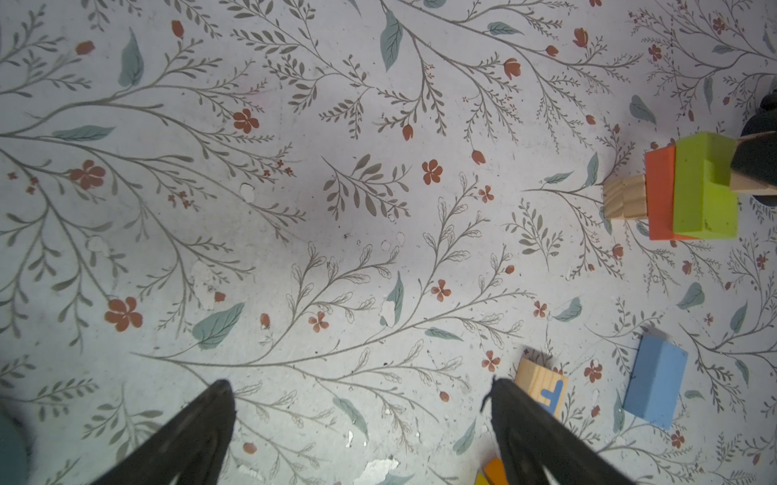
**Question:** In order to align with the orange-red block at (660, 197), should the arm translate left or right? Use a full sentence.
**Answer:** The orange-red block at (660, 197) lies to the gripper's right.

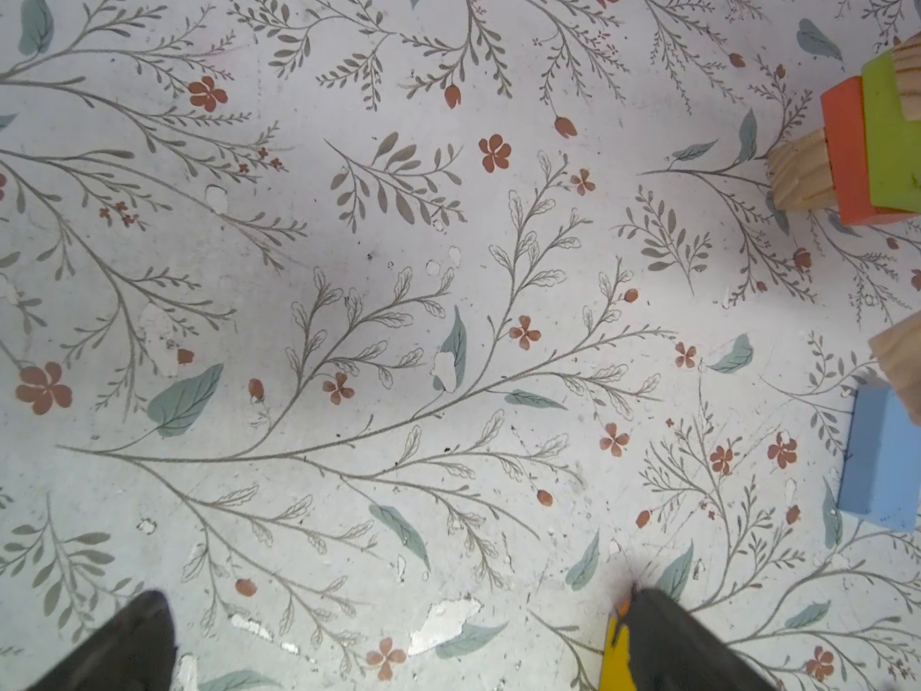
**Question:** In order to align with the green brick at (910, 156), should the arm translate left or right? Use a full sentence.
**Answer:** The green brick at (910, 156) lies to the gripper's right.

